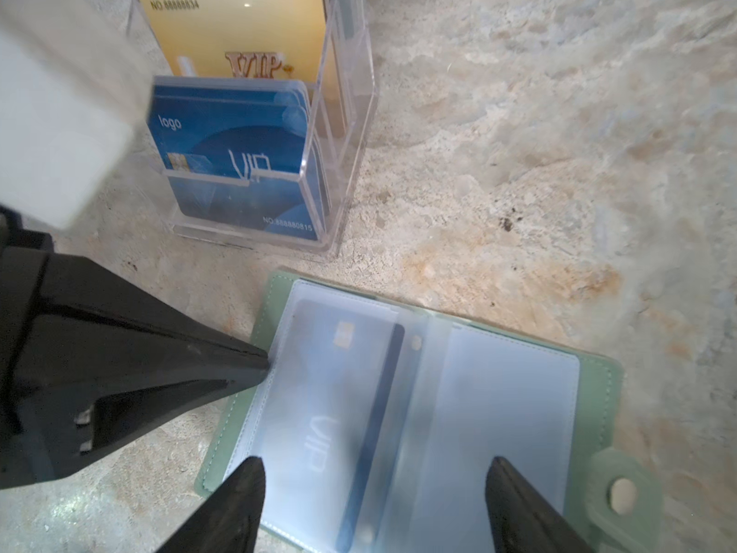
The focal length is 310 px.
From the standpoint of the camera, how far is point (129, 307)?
0.337 feet

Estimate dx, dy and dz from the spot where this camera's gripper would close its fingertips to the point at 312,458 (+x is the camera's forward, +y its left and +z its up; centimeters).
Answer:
(3.7, 2.3, -1.6)

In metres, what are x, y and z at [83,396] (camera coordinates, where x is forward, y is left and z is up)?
(0.084, 0.079, -0.031)

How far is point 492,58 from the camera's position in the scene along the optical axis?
0.17 m

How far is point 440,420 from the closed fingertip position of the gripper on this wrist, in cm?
4.3

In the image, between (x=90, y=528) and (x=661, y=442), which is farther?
(x=90, y=528)

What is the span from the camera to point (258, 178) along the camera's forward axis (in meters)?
0.13

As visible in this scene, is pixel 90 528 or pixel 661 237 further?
pixel 90 528

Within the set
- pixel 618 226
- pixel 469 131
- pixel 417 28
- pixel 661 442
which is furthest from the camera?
pixel 417 28

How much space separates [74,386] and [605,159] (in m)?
0.21

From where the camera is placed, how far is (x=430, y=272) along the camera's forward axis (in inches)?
5.80

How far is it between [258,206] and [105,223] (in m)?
0.13

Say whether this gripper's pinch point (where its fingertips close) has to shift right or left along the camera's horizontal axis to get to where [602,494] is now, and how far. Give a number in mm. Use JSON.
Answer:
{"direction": "right", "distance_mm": 70}

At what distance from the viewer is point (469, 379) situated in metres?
0.12

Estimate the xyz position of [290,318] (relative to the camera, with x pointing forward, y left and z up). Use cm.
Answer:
(14.6, 3.7, -1.9)

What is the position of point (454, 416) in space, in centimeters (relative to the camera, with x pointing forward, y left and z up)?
(12.2, -3.5, -5.3)

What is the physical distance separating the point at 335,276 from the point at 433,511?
4.08 inches

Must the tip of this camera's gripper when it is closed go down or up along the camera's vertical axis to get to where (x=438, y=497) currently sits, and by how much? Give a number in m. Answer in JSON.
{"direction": "down", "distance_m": 0.024}

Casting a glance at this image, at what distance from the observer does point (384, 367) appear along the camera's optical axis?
131 mm

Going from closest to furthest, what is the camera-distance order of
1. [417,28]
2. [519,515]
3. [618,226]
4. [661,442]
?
1. [519,515]
2. [661,442]
3. [618,226]
4. [417,28]

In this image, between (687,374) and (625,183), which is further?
(625,183)

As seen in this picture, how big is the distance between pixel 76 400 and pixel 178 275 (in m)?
0.10

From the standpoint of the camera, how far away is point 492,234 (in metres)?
0.15

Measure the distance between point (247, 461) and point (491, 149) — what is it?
0.16 m

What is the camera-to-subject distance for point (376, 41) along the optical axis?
7.44 inches

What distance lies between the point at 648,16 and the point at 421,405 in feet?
0.66

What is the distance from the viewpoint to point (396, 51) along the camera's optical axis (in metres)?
0.18
